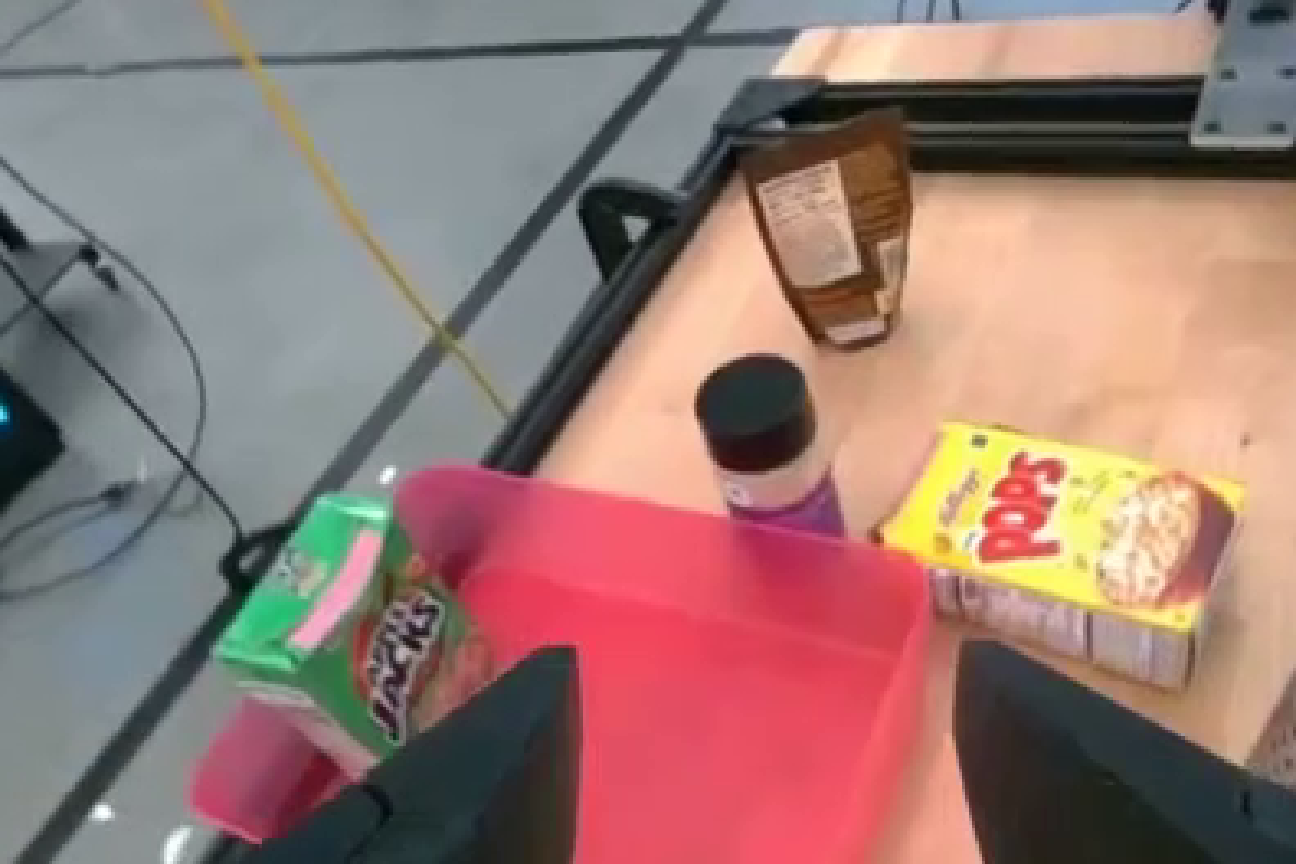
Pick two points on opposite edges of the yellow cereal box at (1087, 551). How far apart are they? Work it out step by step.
True size ≈ 11.9 cm
Edge pixels: (904, 498), (1212, 588)
Apparent size = √((1212 − 904)² + (588 − 498)²) = 321 px
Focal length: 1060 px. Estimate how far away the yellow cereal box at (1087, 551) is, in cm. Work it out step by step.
Distance = focal length × true size ÷ apparent size = 1060 × 11.9 ÷ 321 = 39.3 cm
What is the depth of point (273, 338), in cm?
240.8
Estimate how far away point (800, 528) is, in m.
0.426
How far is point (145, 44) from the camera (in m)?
4.052
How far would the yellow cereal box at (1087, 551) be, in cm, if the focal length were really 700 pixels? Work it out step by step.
Distance = focal length × true size ÷ apparent size = 700 × 11.9 ÷ 321 = 26.0 cm
